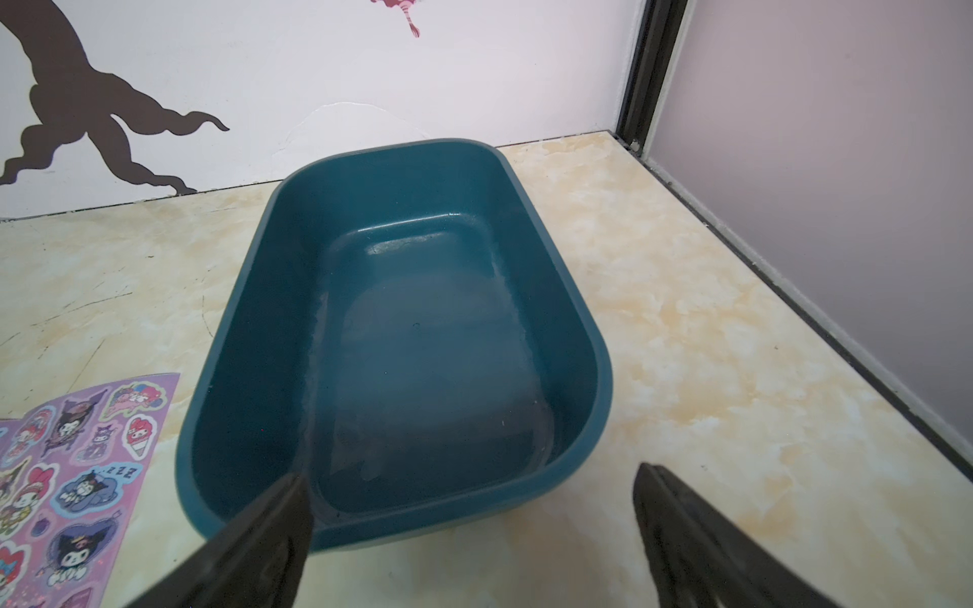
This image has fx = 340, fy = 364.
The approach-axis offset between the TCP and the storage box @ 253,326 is 3 in.
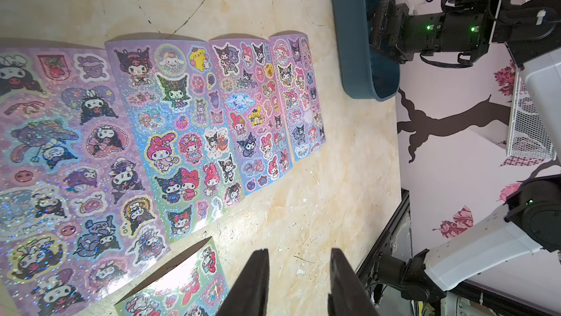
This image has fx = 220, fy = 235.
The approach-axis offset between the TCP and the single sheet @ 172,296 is 2 in.
